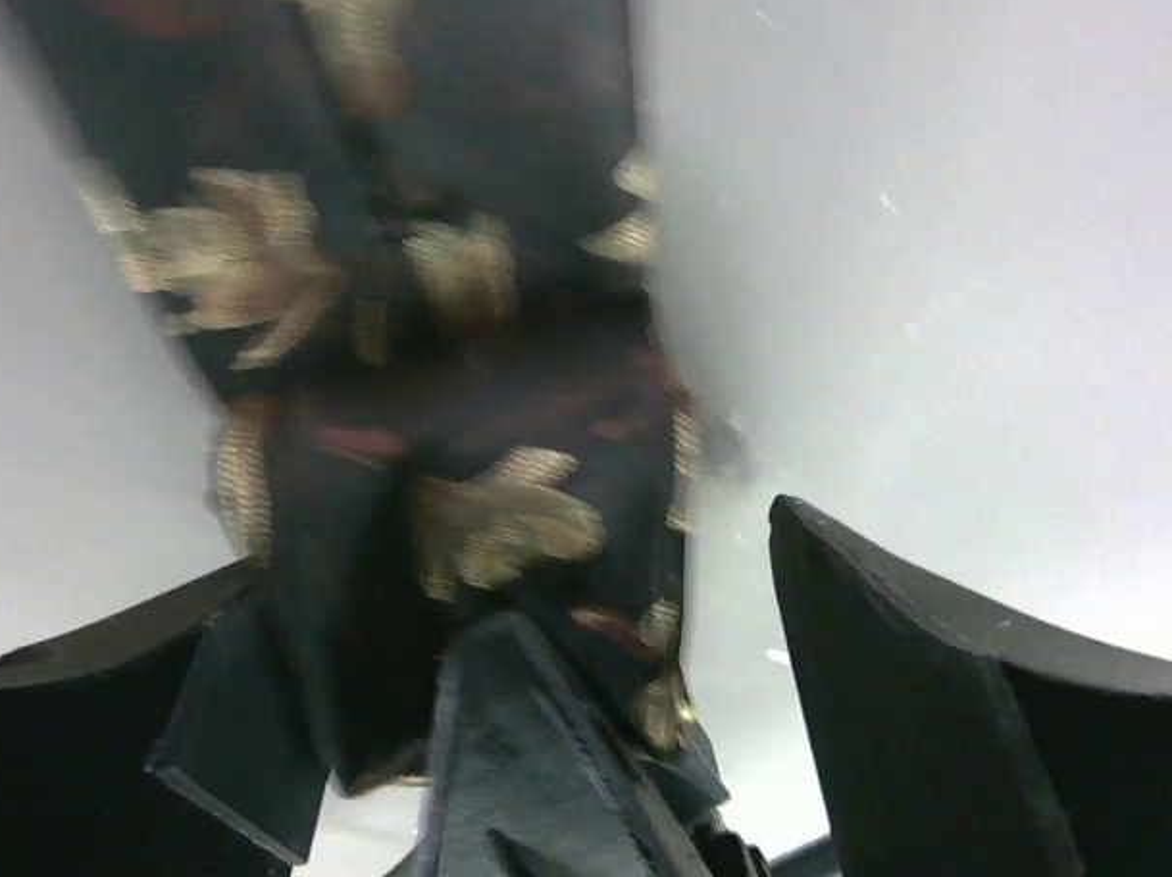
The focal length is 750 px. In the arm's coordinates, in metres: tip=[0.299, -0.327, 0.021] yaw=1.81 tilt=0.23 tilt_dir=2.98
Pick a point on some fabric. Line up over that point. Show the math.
Fabric: at (370, 183)
Going straight down, the gripper lands at: (570, 513)
Error right in the picture ≈ -0.026 m
Error up in the picture ≈ 0.072 m
Picture right, in the arm's axes = (cos(yaw), sin(yaw)) = (cos(1.81), sin(1.81)) = (-0.237, 0.972)
Picture up, in the arm's axes = (-sin(yaw), cos(yaw)) = (-0.972, -0.237)
Move = error right × picture right + error up × picture up = -0.026 × (-0.237, 0.972) + 0.072 × (-0.972, -0.237) = (-0.064, -0.042) m
New position = tip + move = (0.299, -0.327) + (-0.064, -0.042) = (0.235, -0.369) m
Distance to move = √((-0.064)² + (-0.042)²) = 0.077 m
Lined up before the move (within 0.02 m)? 0.077 ≥ 0.02, so no
